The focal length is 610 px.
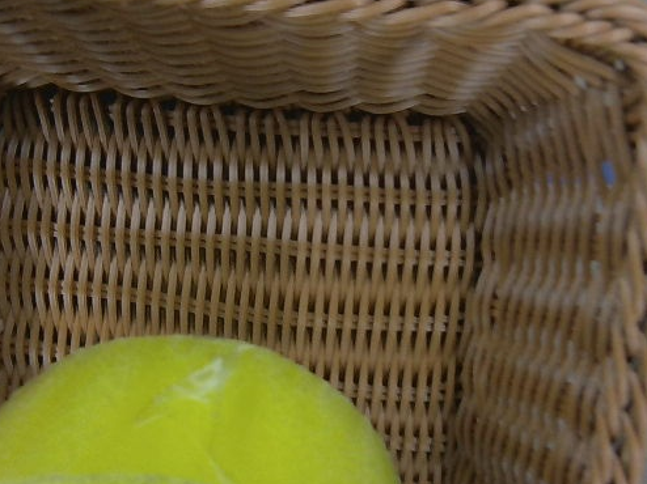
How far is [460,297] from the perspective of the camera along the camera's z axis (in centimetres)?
21.7

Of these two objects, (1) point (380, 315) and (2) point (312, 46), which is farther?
(1) point (380, 315)

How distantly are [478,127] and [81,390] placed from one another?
14.9 centimetres

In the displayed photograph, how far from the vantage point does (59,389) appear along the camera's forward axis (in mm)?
111

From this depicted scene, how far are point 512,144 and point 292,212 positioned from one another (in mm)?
78

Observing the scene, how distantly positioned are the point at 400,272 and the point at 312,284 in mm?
32

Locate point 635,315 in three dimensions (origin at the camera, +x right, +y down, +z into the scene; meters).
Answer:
(0.079, 0.019, 0.153)

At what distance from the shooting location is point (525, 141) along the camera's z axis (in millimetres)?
187

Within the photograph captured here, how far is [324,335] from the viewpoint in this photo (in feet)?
0.74

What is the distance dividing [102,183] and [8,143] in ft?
0.12

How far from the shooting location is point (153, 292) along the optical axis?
22.1cm

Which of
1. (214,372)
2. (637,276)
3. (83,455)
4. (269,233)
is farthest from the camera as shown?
(269,233)

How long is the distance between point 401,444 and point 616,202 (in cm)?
12.0

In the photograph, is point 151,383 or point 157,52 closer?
point 151,383

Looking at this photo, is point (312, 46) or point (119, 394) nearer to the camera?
point (119, 394)

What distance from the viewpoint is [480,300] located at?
21.1 cm

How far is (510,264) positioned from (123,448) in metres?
0.14

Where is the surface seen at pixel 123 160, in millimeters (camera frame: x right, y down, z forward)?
(-70, -29, 214)

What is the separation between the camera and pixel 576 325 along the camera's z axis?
170mm

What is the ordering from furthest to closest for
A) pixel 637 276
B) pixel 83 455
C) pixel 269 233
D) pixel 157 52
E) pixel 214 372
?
pixel 269 233
pixel 157 52
pixel 637 276
pixel 214 372
pixel 83 455

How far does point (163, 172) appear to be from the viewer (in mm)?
217

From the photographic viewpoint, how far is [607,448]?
16.0 cm

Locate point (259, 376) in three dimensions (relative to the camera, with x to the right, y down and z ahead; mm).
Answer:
(-12, 26, 118)
